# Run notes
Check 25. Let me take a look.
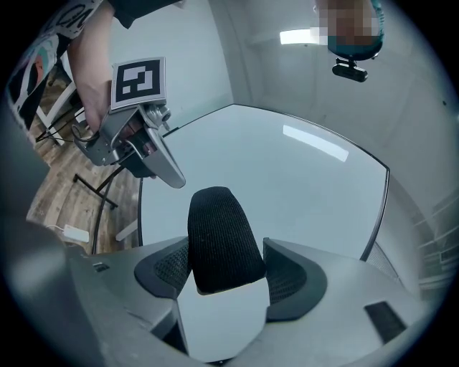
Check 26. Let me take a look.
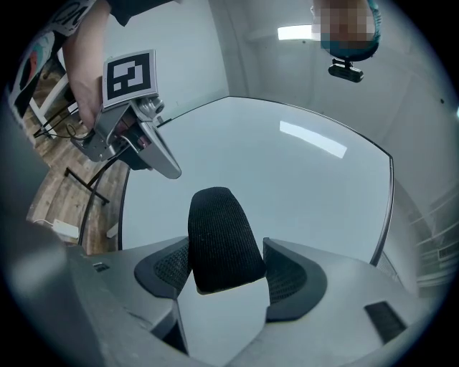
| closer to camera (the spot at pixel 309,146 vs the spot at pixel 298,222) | The spot at pixel 298,222 |
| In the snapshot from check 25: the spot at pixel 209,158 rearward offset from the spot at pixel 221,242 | 32.8cm |
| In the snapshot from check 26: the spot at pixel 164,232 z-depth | 18.8cm |
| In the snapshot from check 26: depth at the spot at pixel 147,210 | 23.1cm |
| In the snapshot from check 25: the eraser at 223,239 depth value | 8.8cm |
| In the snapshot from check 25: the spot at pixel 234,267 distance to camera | 7.3cm |
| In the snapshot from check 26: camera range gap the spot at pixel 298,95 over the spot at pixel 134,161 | 144.3cm |
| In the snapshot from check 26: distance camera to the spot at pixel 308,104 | 154.8cm |
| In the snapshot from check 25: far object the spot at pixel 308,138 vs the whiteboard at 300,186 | The spot at pixel 308,138 |
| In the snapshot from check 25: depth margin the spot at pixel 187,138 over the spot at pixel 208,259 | 52.0cm |
